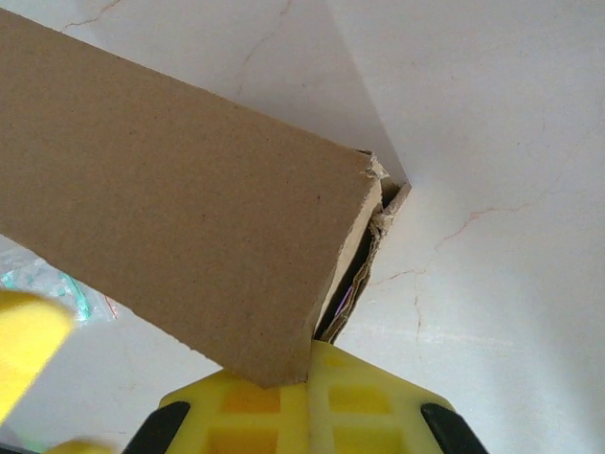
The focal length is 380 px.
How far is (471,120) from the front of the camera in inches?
8.01

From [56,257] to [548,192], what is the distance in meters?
0.22

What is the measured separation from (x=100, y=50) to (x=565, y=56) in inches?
8.09

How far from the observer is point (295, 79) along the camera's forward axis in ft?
0.76

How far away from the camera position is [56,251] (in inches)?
2.93

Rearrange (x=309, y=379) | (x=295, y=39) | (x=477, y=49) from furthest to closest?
(x=295, y=39), (x=477, y=49), (x=309, y=379)

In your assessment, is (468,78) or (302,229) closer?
(302,229)

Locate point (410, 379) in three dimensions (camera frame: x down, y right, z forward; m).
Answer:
(0.101, 0.071, 0.248)

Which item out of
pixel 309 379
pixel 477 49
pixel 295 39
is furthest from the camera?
pixel 295 39

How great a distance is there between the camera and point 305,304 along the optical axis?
0.229ft

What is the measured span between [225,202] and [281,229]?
0.042 feet

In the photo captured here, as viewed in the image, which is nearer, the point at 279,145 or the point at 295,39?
the point at 279,145

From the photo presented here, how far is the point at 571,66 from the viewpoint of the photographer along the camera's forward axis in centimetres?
18.4

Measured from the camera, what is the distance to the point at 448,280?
226 millimetres

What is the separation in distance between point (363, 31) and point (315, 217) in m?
0.18

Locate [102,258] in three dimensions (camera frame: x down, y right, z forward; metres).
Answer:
(0.006, -0.039, 0.074)

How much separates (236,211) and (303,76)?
0.18 meters

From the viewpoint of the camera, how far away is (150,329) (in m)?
0.32

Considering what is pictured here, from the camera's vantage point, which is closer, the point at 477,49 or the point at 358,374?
the point at 358,374

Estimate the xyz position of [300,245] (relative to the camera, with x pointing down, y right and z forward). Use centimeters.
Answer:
(0.4, 0.0, 7.3)

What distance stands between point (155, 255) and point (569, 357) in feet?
0.78

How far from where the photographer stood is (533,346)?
0.714 ft

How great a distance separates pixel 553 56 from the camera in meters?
0.18
